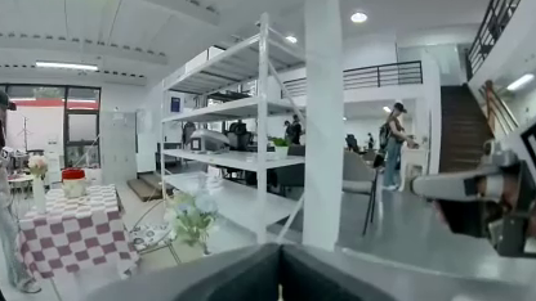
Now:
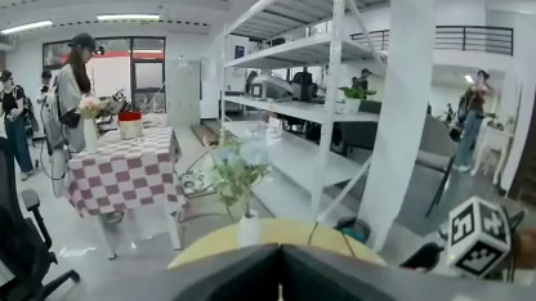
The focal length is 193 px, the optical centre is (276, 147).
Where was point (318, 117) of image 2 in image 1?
[253, 166]
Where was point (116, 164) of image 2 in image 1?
[67, 224]
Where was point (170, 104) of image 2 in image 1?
[105, 159]
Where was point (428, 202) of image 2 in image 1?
[362, 222]
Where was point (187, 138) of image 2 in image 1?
[126, 194]
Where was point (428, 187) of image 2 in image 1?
[359, 209]
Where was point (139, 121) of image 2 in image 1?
[83, 179]
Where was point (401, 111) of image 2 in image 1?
[321, 152]
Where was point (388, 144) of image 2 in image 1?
[315, 181]
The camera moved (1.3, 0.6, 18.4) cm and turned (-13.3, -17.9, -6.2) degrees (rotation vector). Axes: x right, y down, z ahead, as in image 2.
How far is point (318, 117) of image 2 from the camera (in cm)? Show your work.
In image 1: (253, 166)
Lens distortion: small
With the camera's turn undone = (253, 166) rotated by (13.3, 17.9, 6.2) degrees = (315, 121)
Disparity in y = 121 − 117 = 4 px, too small to triangulate
Depth ≈ 102.1 cm
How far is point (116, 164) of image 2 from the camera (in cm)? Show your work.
In image 1: (67, 224)
Lens distortion: too large to triangulate
Depth ≈ 92.9 cm
